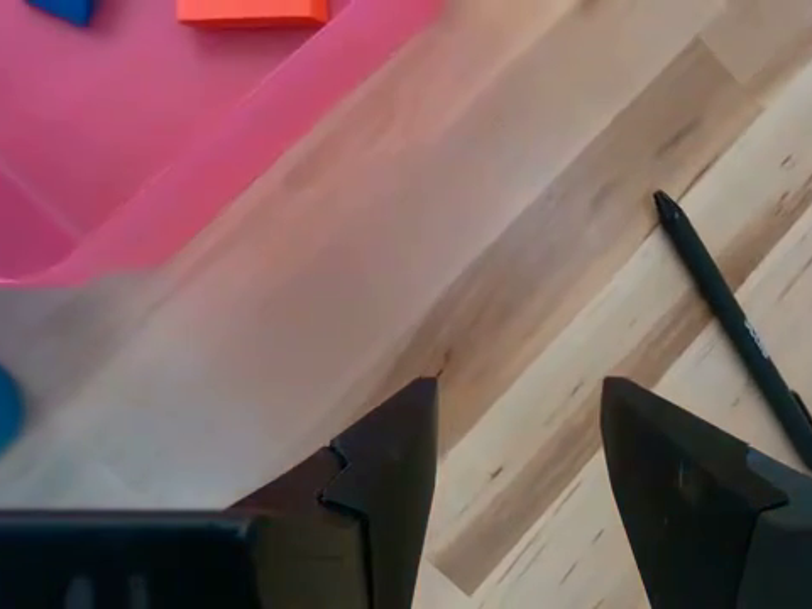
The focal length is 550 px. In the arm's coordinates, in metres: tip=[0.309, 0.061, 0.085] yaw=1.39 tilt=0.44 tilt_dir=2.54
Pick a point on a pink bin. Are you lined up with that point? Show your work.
Pink bin: pixel (112, 124)
Where the gripper would land: (456, 374)
Gap right in the image ≈ -0.119 m
Gap up in the image ≈ 0.086 m
Image right, in the arm's axes = (cos(yaw), sin(yaw)) = (cos(1.39), sin(1.39)) = (0.180, 0.984)
Image up, in the arm's axes = (-sin(yaw), cos(yaw)) = (-0.984, 0.180)
Move = gap right × image right + gap up × image up = -0.119 × (0.180, 0.984) + 0.086 × (-0.984, 0.180) = (-0.106, -0.102) m
Target = tip + move = (0.309, 0.061) + (-0.106, -0.102) = (0.203, -0.041) m
Distance to move = √((-0.106)² + (-0.102)²) = 0.147 m
Lined up (within 0.02 m)? 0.147 ≥ 0.02, so no
